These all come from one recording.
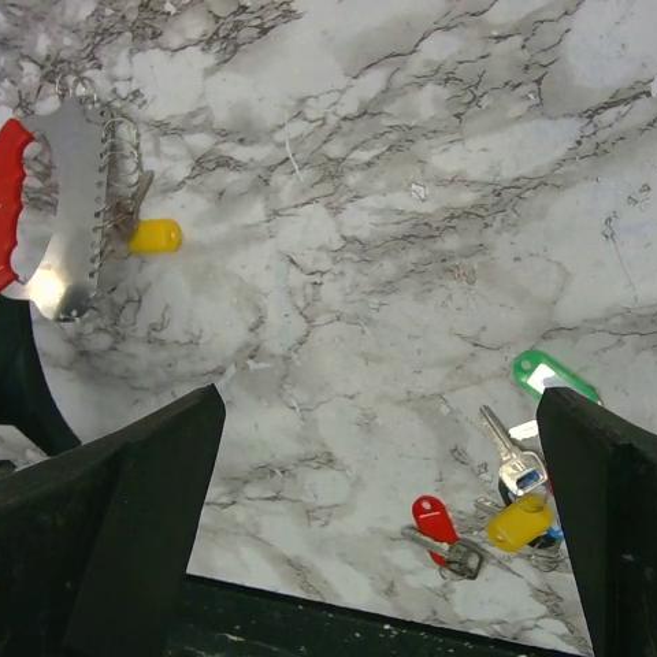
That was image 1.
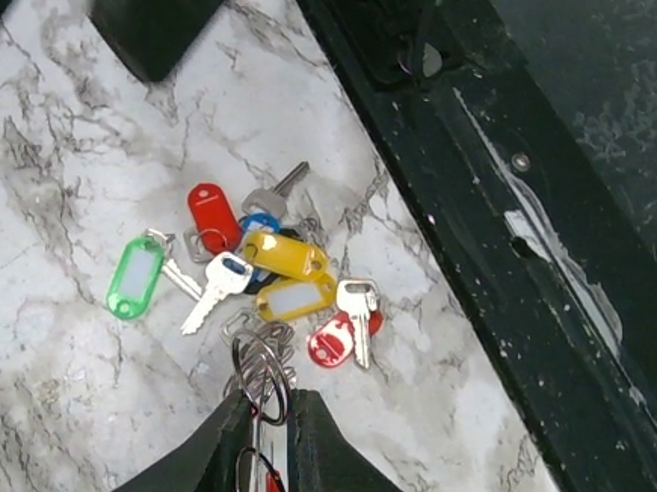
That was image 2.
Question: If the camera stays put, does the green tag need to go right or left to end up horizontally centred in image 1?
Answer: left

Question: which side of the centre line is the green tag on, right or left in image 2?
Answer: left

